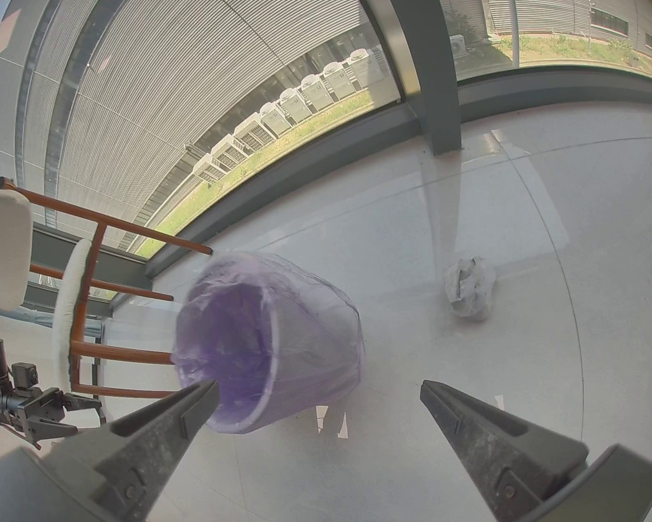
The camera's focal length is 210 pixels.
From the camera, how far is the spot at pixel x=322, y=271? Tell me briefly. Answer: 47.4 cm, roughly.
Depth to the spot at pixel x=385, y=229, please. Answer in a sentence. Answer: I'd say 42.8 cm.
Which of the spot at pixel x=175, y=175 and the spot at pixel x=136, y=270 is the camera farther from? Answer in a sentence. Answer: The spot at pixel x=136, y=270 sits farther back.
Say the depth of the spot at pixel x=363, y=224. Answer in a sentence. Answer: I'd say 45.6 cm.
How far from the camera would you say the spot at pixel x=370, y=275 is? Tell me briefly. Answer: Around 41.5 cm.
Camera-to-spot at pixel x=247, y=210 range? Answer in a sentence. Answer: It's about 64.8 cm away.
